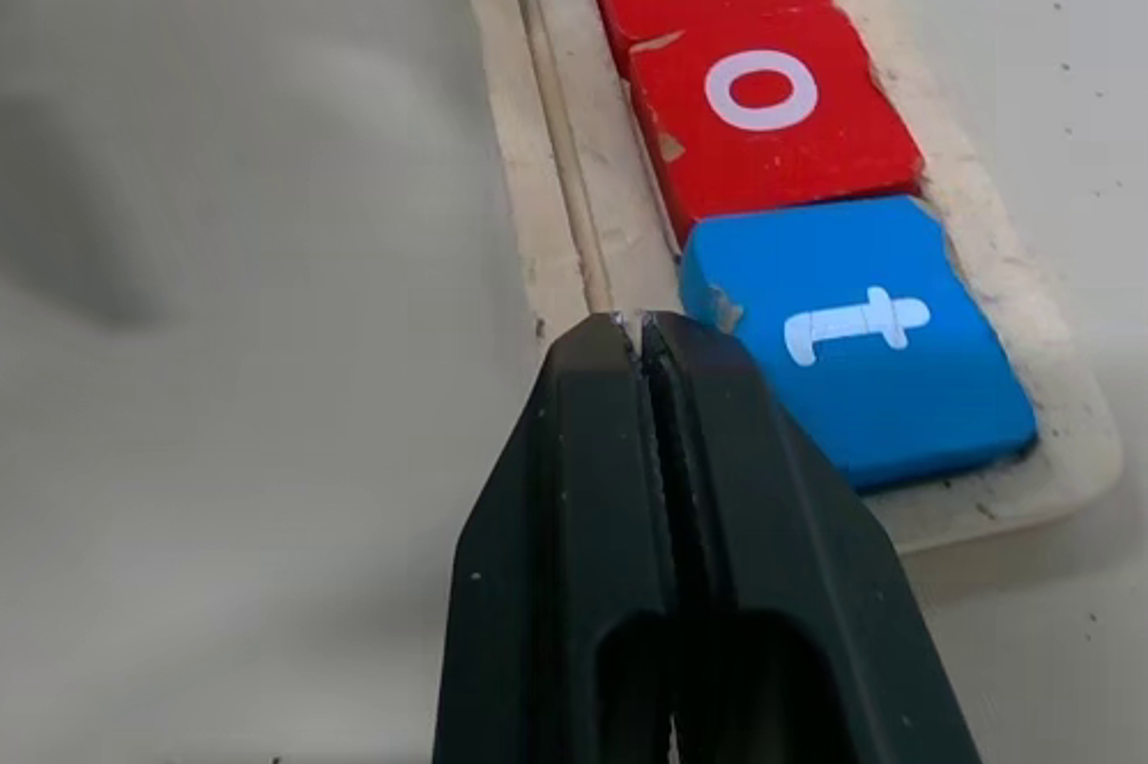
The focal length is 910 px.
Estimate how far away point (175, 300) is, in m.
0.119
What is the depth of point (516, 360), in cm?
10.9
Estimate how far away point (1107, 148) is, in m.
0.117
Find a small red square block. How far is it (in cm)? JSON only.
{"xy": [767, 113], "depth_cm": 11.4}
